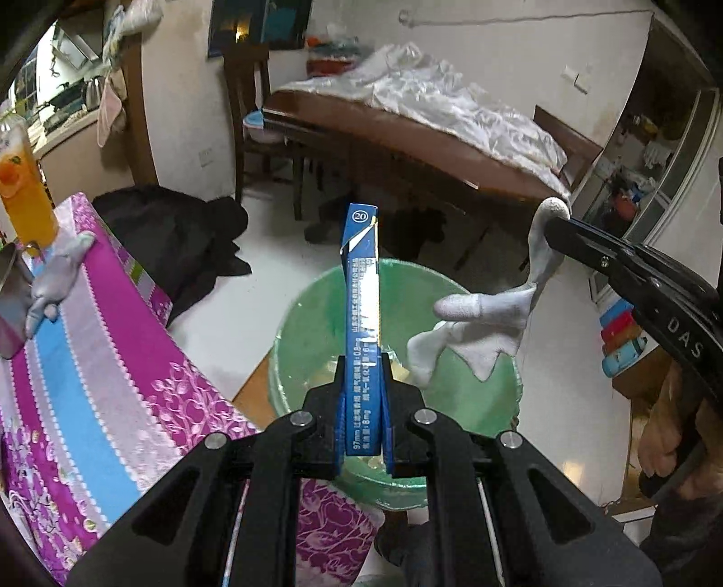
> Looking at this photo, what's the depth of the spot at (400, 423)?
approximately 7.7 cm
> Compare the depth of the spot at (321, 209) and the spot at (174, 263); which is closer to the camera?
the spot at (174, 263)
> Depth of the spot at (325, 413) from the viewer?
approximately 8.2 cm
> Report the depth value at the spot at (224, 409).
approximately 19.2 cm
> Q: distance between the spot at (345, 367) and the spot at (224, 409)?
approximately 15.6 cm
> How far does the spot at (349, 431) lie from the point of view of this shot?
approximately 9.1 cm
> How far away does the spot at (345, 367) sit from the point where this was shot?
approximately 9.8 cm
